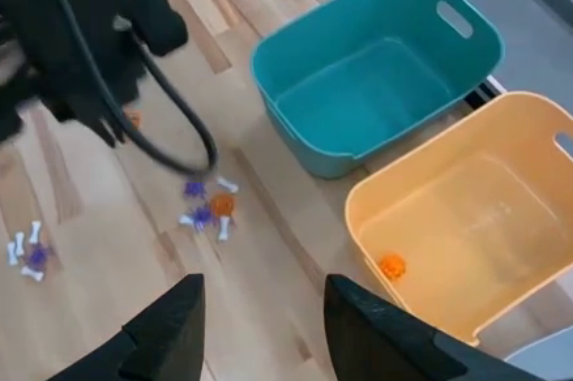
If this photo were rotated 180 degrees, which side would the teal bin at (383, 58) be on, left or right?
Left

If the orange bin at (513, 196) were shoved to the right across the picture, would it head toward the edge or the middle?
The edge

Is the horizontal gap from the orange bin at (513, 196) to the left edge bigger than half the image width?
Yes

